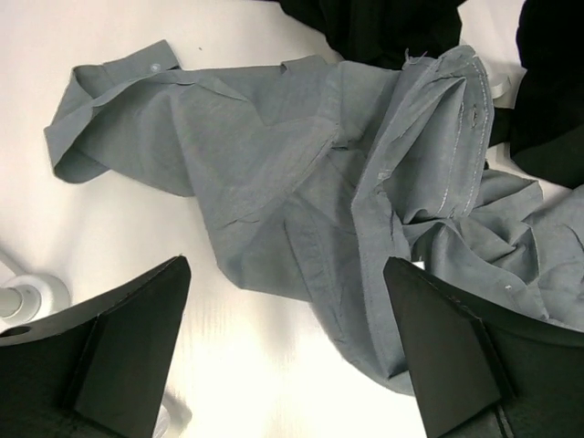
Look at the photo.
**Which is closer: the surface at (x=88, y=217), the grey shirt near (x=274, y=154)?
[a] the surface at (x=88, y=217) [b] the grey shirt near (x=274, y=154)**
[b] the grey shirt near (x=274, y=154)

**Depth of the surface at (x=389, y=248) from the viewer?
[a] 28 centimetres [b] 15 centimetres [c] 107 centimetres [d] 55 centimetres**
[a] 28 centimetres

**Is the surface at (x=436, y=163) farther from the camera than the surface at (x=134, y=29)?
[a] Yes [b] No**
[b] No

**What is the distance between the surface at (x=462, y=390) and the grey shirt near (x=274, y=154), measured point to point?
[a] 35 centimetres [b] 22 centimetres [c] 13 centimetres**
[b] 22 centimetres

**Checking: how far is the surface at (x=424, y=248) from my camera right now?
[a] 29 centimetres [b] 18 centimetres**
[a] 29 centimetres

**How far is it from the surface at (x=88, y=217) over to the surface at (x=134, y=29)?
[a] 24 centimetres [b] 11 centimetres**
[a] 24 centimetres

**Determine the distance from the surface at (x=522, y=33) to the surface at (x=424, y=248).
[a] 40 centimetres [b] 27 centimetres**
[b] 27 centimetres

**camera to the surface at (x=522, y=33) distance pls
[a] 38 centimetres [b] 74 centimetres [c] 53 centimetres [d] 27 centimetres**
[a] 38 centimetres

